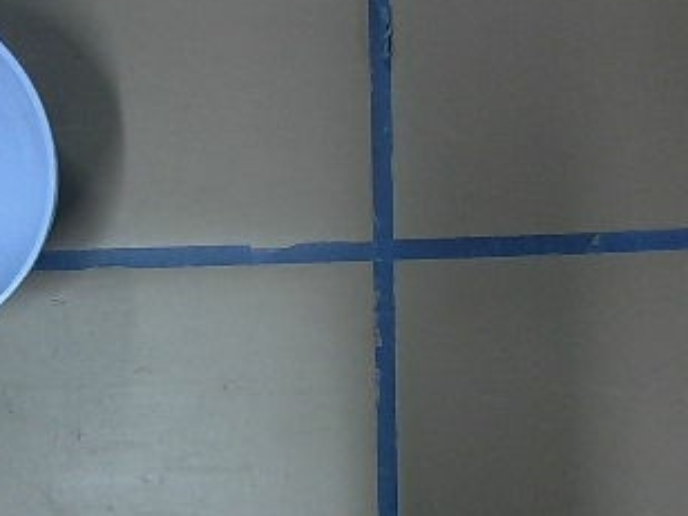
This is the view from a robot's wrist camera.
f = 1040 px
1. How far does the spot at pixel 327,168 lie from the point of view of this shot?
19.7 inches
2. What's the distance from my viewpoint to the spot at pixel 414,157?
19.8 inches
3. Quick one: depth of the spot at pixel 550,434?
20.0 inches
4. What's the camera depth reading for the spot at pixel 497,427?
20.0 inches
